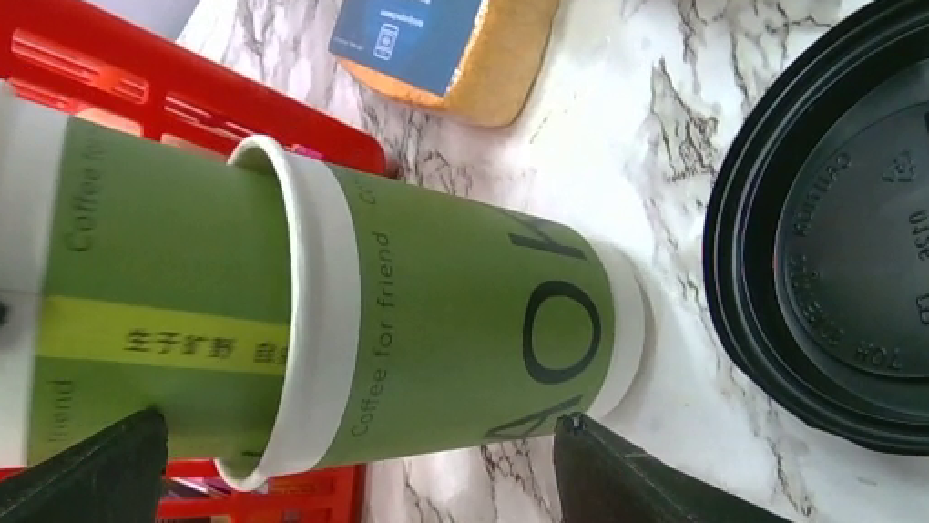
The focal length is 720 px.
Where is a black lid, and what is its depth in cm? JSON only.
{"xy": [835, 234], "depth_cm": 16.1}
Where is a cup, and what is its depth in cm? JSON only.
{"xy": [132, 252], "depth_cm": 13.3}
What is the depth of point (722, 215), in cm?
17.4
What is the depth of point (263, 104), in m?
0.278
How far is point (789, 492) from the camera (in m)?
0.177
